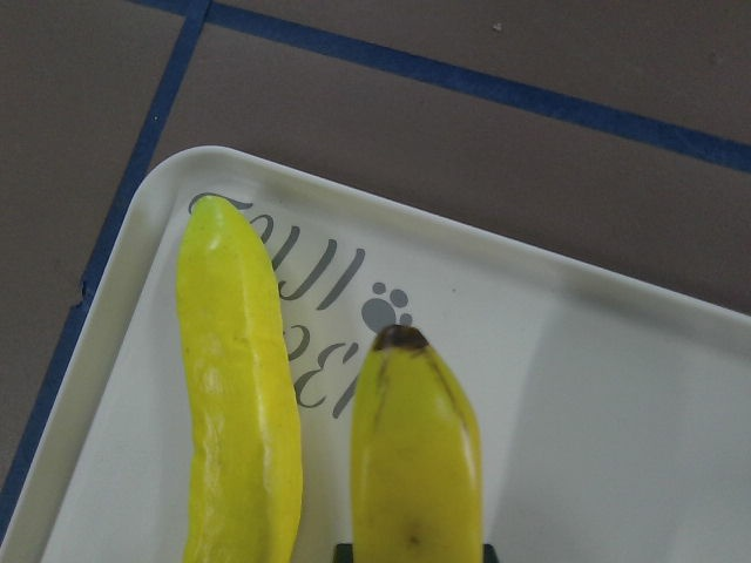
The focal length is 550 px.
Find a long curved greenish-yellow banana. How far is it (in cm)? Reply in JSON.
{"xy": [247, 468], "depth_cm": 18.2}
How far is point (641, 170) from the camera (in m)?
0.20
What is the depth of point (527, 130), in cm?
20.7
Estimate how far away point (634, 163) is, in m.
0.20
